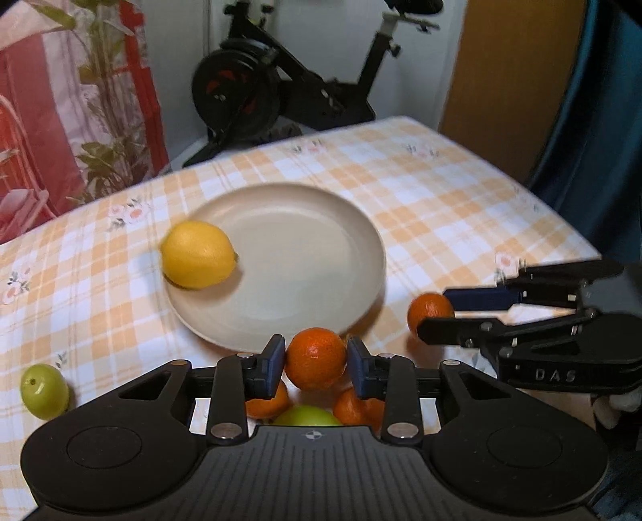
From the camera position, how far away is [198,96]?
3.826 feet

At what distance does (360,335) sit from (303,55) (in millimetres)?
1412

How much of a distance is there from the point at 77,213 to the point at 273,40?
1035 millimetres

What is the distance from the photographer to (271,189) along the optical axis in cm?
31.6

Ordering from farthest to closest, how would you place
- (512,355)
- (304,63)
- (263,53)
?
(304,63) → (263,53) → (512,355)

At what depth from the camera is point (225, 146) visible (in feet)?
4.42

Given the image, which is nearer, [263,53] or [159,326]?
[159,326]

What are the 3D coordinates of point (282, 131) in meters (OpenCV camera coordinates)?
(-0.155, -0.689, 1.354)

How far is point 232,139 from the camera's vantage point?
132.4cm

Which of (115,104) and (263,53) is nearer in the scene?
(115,104)

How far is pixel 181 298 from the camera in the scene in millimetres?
231

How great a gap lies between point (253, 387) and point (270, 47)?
1.27m

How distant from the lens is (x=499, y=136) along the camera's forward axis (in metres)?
0.66

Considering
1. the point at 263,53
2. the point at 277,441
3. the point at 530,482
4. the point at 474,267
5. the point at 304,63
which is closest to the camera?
the point at 530,482

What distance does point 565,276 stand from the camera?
0.16m

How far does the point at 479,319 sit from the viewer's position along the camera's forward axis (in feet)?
0.51

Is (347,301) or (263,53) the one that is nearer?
(347,301)

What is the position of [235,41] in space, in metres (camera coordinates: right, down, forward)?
(-0.324, -0.946, 0.931)

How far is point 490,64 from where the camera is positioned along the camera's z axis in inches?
20.81

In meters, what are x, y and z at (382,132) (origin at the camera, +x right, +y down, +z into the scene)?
(0.123, -0.252, 0.489)

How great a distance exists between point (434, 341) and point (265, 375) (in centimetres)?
11.6

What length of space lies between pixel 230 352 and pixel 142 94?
2.876 feet

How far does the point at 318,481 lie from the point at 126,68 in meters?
0.96
